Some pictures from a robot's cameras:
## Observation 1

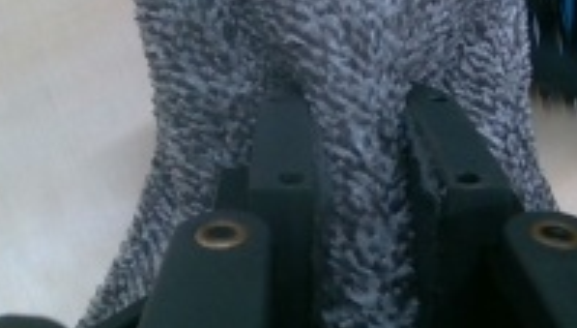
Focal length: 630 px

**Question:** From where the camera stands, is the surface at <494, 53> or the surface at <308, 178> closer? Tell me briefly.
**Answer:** The nearer one is the surface at <308, 178>.

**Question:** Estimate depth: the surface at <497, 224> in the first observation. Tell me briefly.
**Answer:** The camera is 2.8in from the surface at <497, 224> in the first observation.

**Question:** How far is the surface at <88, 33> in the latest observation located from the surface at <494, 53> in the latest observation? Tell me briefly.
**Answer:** Roughly 4.8in.

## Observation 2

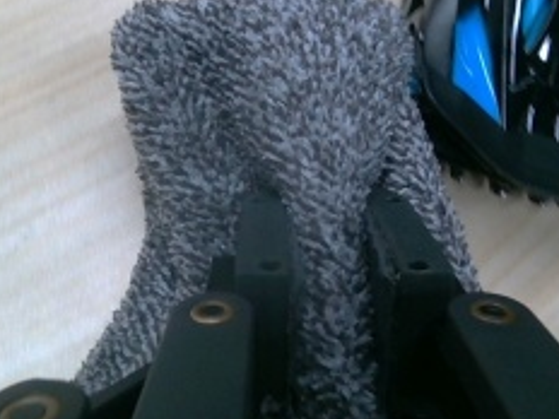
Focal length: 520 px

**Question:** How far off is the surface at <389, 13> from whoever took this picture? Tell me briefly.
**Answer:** Looks like 3.4in.

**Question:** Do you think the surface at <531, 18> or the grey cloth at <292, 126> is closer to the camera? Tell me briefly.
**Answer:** The grey cloth at <292, 126>.

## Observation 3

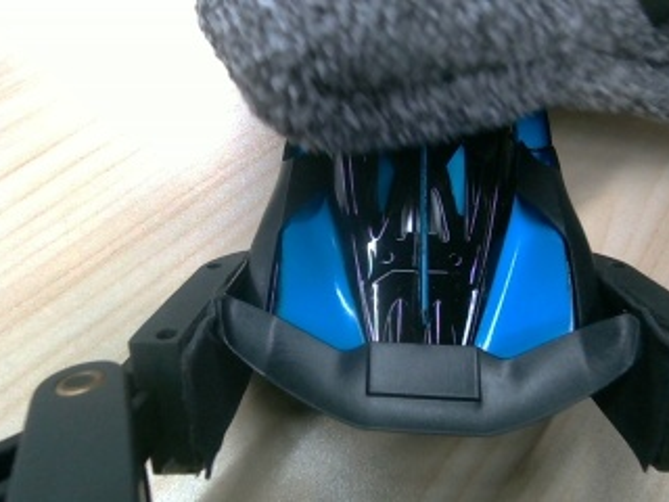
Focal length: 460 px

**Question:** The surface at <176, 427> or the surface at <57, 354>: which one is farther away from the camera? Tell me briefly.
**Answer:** the surface at <57, 354>

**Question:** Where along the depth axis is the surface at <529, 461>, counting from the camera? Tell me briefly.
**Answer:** The depth is 3.5in.

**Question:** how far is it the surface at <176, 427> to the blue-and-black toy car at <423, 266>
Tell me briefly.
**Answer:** It comes to 1.7in.

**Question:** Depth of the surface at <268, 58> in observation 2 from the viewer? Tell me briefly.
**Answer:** I'd say 3.2in.

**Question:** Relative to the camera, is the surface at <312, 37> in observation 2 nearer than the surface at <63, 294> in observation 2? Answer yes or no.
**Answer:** Yes

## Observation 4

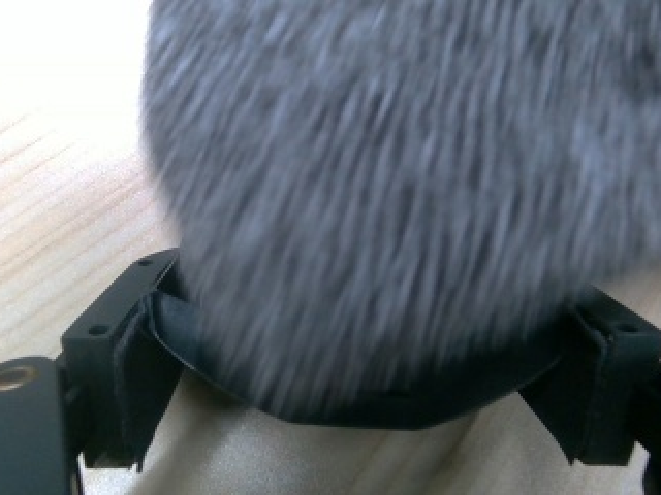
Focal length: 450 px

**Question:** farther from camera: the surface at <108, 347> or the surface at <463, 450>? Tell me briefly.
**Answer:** The surface at <463, 450> is deeper.

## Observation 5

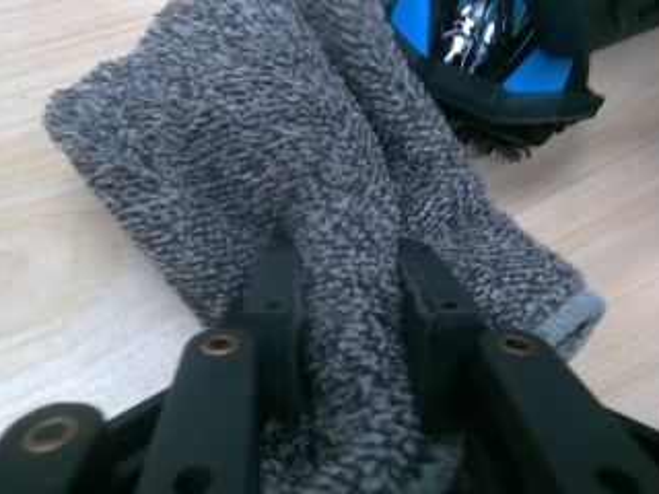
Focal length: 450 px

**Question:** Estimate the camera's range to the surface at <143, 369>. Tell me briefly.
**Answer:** 4.3in from the camera.

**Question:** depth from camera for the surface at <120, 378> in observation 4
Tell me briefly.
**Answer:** I'd estimate 2.4in.

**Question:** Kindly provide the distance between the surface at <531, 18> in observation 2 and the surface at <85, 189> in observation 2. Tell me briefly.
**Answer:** Best guess: 4.4in.

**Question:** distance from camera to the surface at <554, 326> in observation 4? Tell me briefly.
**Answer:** 2.8in.

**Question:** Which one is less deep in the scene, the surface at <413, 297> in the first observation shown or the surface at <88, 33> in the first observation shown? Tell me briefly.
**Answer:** It's the surface at <413, 297> in the first observation shown.

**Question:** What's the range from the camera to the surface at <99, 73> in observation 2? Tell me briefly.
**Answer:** About 5.2in from the camera.

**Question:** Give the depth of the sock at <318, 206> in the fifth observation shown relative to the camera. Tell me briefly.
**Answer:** Roughly 3.5in from the viewpoint.

